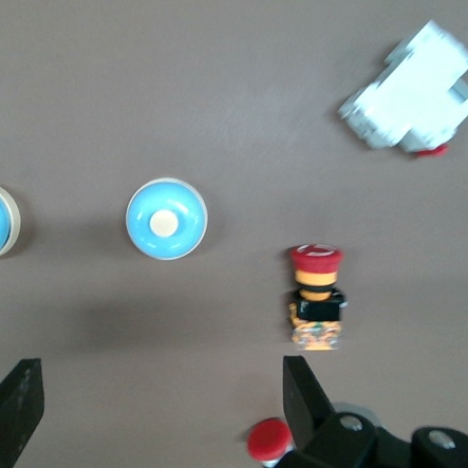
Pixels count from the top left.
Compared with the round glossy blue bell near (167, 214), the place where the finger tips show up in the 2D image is lower.
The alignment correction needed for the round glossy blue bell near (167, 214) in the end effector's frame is 4 mm left and 45 mm up.
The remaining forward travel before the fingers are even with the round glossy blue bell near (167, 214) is 133 mm.
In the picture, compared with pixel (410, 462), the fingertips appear higher.
